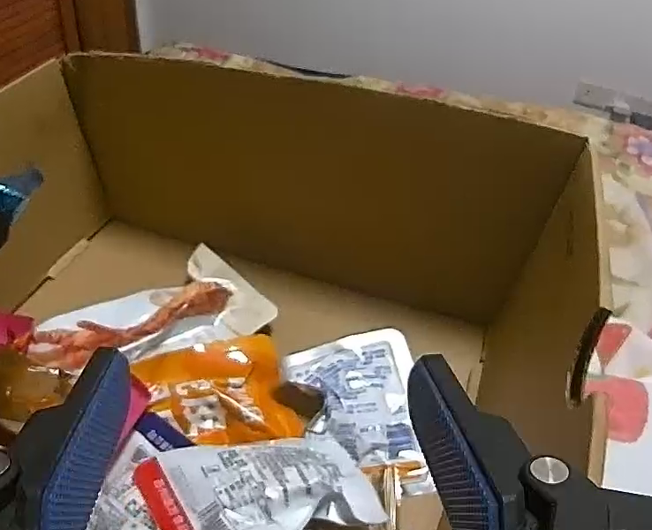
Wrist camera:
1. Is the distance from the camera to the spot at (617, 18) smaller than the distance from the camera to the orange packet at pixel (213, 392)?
no
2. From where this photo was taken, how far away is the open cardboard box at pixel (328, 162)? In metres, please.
0.271 metres
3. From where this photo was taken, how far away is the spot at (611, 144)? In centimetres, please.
103.6 centimetres
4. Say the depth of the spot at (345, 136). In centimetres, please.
25.9 centimetres
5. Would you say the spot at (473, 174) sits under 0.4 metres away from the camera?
yes
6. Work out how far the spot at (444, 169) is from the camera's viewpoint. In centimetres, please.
24.9 centimetres
